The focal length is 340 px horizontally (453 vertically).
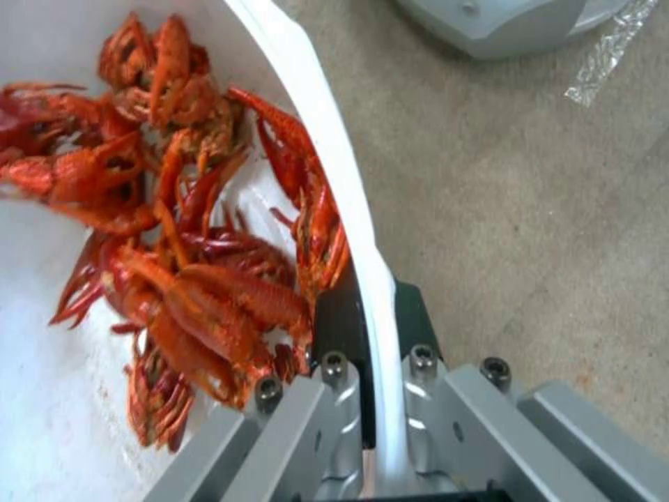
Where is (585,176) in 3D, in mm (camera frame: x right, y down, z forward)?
(440, -100, 591)

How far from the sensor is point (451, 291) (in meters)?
0.667

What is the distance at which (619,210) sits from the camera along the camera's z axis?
0.582m

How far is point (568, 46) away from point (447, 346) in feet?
1.505

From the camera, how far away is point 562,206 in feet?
1.979

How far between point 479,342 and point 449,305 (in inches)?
3.12

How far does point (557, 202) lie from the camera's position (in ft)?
1.985

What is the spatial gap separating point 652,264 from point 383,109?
0.512 metres

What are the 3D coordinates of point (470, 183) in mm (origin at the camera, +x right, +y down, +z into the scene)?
(256, -98, 642)

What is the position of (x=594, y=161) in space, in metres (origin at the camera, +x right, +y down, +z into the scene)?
(0.452, -0.119, 0.586)

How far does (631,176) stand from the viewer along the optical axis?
1.888 feet

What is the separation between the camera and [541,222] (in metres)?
0.614

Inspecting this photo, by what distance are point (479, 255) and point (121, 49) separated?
0.619 metres

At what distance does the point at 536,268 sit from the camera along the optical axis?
24.46 inches

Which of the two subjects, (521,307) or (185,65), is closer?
(185,65)

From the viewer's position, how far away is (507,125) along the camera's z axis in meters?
0.617

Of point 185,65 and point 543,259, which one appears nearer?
point 185,65

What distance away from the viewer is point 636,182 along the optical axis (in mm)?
574

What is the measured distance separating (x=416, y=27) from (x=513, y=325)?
1.519 ft

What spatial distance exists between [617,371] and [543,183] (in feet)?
0.931

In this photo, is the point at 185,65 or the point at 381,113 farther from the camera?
the point at 381,113
